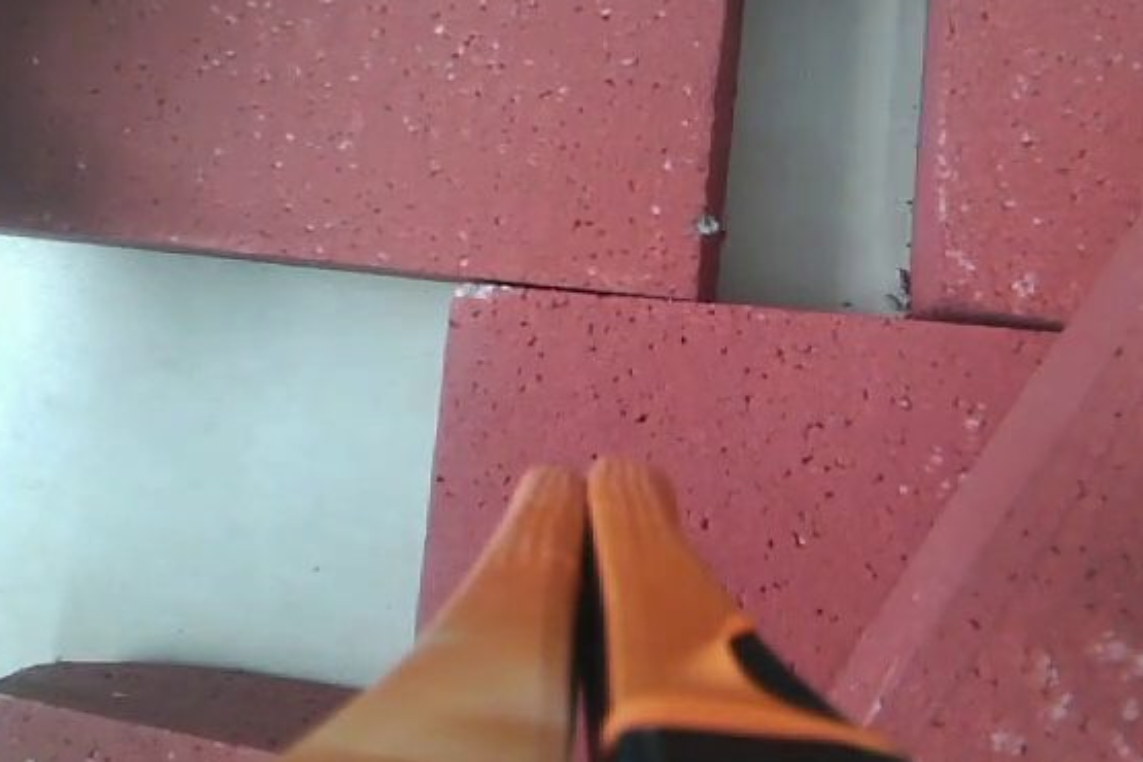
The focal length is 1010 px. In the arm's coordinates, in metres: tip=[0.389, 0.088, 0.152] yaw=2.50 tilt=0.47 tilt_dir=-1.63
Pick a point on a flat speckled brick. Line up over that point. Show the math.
Flat speckled brick: pixel (763, 419)
Going straight down, the gripper lands at: (722, 425)
Gap right in the image ≈ 0.009 m
Gap up in the image ≈ 0.001 m
Image right, in the arm's axes = (cos(yaw), sin(yaw)) = (cos(2.50), sin(2.50)) = (-0.801, 0.598)
Image up, in the arm's axes = (-sin(yaw), cos(yaw)) = (-0.598, -0.801)
Move = gap right · image right + gap up · image up = 0.009 · (-0.801, 0.598) + 0.001 · (-0.598, -0.801) = (-0.008, 0.005) m
New position = tip + move = (0.389, 0.088) + (-0.008, 0.005) = (0.381, 0.093) m
Distance to move = √((-0.008)² + 0.005²) = 0.009 m
Lined up to begin with (within 0.02 m)? 0.009 < 0.02, so yes
